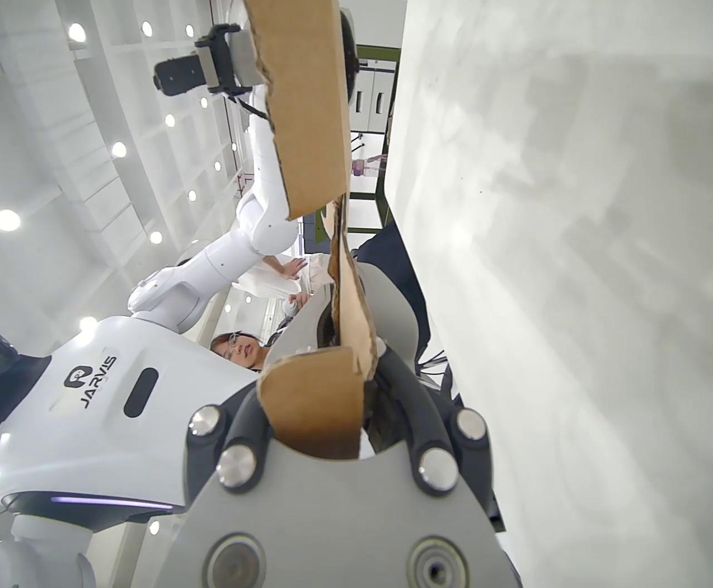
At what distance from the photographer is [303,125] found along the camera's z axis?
7.1 cm

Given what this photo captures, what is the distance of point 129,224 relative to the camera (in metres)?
4.29

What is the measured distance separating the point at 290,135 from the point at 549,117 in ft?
0.59

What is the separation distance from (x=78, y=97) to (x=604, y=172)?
5882 millimetres

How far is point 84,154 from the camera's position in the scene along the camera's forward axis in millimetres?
3442

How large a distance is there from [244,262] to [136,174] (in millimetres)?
5628

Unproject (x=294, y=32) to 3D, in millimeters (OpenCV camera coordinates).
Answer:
(-15, -64, 58)

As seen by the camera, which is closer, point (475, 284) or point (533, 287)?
point (533, 287)

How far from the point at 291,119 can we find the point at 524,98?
0.656 feet

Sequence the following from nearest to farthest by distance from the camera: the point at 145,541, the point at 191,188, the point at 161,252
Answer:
the point at 145,541
the point at 161,252
the point at 191,188

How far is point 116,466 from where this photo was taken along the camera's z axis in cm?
30.1

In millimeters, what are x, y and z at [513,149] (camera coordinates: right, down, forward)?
(120, -111, 196)

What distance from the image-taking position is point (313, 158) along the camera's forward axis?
0.255 ft

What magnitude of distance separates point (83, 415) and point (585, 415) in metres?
0.49

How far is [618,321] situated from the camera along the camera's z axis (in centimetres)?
12.5

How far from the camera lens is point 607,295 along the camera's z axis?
130 mm

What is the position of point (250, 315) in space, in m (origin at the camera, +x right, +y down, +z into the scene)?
(-2.331, 0.451, 5.682)

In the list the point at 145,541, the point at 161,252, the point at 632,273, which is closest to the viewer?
the point at 632,273

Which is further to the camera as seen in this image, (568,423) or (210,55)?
(210,55)

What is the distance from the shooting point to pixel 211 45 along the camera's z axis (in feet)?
0.57

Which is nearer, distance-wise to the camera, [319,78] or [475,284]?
[319,78]

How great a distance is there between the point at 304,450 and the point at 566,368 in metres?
0.16

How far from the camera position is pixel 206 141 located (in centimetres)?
576.1
